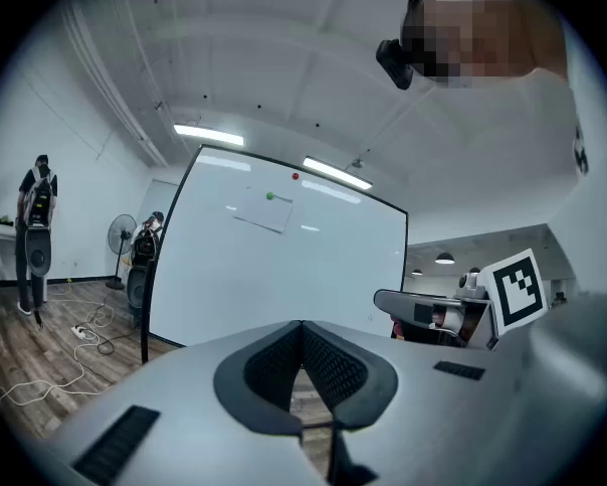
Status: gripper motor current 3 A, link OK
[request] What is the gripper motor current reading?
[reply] 3 A
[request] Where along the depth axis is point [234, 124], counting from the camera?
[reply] 92 inches
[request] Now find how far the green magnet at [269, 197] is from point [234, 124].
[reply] 116 inches
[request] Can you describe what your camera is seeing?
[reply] I see a large whiteboard with a sheet pinned to it in a white room with a wood-look floor, with people wearing backpacks and a standing fan on the left.
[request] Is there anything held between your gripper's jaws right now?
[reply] No, the jaws are not holding anything.
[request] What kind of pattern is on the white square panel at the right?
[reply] It has a blocky black-and-white marker pattern with a thick black border.
